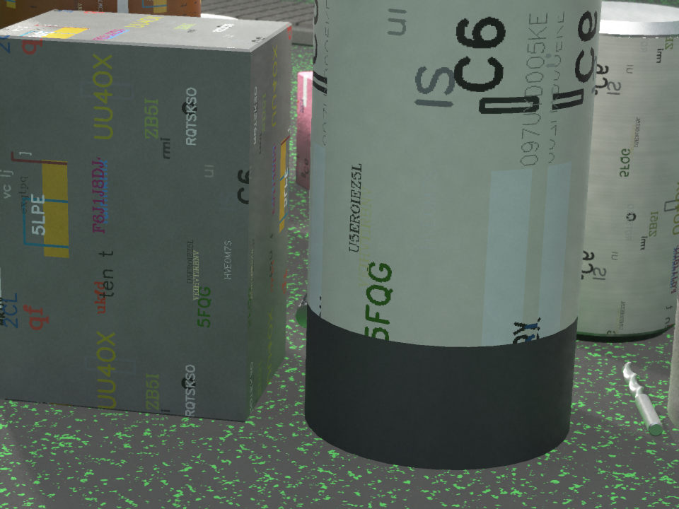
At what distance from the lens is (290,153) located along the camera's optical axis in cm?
90.6

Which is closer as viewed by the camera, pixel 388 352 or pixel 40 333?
pixel 388 352

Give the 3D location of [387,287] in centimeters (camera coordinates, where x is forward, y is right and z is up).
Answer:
(47.8, 1.4, -1.0)

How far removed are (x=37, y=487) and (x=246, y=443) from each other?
2.74 inches

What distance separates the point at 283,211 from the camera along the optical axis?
55.6cm

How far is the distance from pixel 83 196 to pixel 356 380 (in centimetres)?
10.5

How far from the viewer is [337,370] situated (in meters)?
0.497

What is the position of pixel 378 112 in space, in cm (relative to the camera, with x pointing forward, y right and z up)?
(46.5, 1.1, 4.1)

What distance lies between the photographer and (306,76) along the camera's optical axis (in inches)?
31.98

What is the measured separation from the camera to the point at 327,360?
50.1 centimetres

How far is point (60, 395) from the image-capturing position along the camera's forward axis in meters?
0.529

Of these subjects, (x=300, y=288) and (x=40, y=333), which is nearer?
(x=40, y=333)

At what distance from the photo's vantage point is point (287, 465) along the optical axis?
489 millimetres

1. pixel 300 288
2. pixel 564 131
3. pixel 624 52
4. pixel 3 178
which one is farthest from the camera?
pixel 300 288

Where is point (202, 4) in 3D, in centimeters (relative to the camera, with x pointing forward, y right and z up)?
(138.1, -11.8, 21.6)

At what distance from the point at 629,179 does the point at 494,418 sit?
0.138 m

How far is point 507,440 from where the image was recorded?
19.34 inches

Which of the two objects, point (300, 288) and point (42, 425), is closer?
point (42, 425)

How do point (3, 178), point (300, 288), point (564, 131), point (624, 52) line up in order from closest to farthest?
point (564, 131) → point (3, 178) → point (624, 52) → point (300, 288)

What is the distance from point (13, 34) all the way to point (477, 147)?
0.497 feet

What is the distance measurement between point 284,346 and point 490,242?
5.12 inches

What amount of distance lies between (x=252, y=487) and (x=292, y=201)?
343mm

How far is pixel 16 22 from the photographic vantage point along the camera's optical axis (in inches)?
22.53
